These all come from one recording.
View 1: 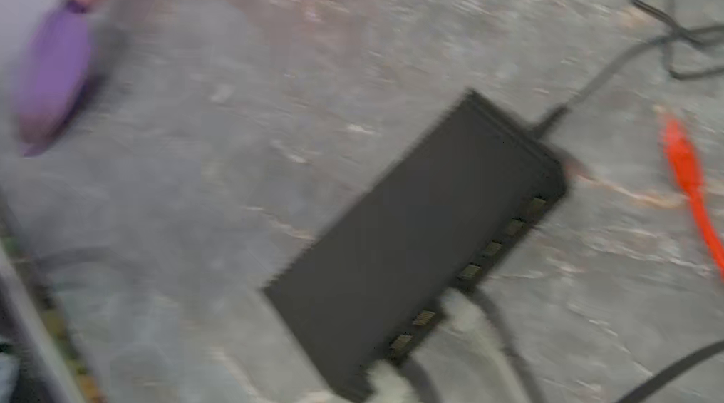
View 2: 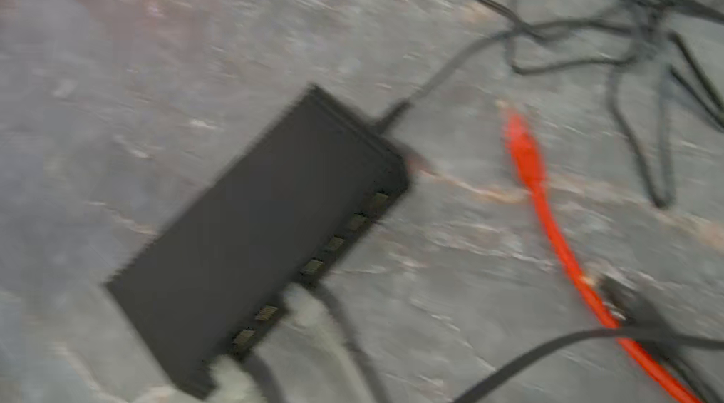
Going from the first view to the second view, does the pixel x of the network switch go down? yes
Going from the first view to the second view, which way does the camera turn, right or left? right
